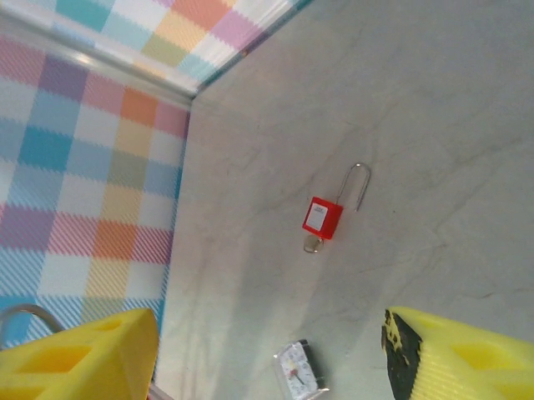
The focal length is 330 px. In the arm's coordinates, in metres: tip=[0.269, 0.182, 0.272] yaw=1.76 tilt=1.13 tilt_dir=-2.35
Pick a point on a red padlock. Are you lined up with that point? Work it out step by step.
Red padlock: at (323, 217)
Going straight down, the gripper lands at: (530, 328)
Error right in the picture ≈ -0.173 m
Error up in the picture ≈ 0.132 m
Picture right, in the arm's axes = (cos(yaw), sin(yaw)) = (cos(1.76), sin(1.76)) = (-0.188, 0.982)
Picture up, in the arm's axes = (-sin(yaw), cos(yaw)) = (-0.982, -0.188)
Move = error right × picture right + error up × picture up = -0.173 × (-0.188, 0.982) + 0.132 × (-0.982, -0.188) = (-0.097, -0.195) m
Goal = tip + move = (0.269, 0.182) + (-0.097, -0.195) = (0.172, -0.013) m
Length of the move = √((-0.097)² + (-0.195)²) = 0.218 m
Lined up (within 0.02 m)? 0.218 ≥ 0.02, so no
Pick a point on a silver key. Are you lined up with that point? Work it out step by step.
Silver key: at (310, 245)
Going straight down, the gripper lands at: (530, 328)
Error right in the picture ≈ -0.212 m
Error up in the picture ≈ 0.107 m
Picture right, in the arm's axes = (cos(yaw), sin(yaw)) = (cos(1.76), sin(1.76)) = (-0.188, 0.982)
Picture up, in the arm's axes = (-sin(yaw), cos(yaw)) = (-0.982, -0.188)
Move = error right × picture right + error up × picture up = -0.212 × (-0.188, 0.982) + 0.107 × (-0.982, -0.188) = (-0.065, -0.228) m
Goal = tip + move = (0.269, 0.182) + (-0.065, -0.228) = (0.204, -0.046) m
Length of the move = √((-0.065)² + (-0.228)²) = 0.237 m
Lined up (within 0.02 m)? 0.237 ≥ 0.02, so no
